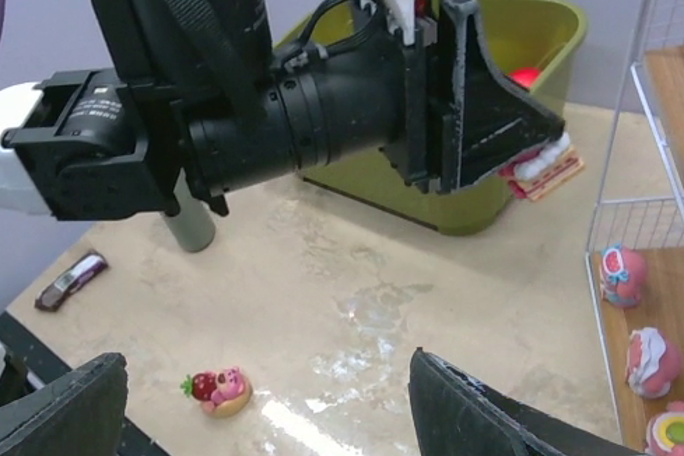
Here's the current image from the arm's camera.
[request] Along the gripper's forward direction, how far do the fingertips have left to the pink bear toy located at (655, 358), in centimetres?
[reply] 16.9 cm
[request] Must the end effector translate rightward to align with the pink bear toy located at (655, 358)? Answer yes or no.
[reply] yes
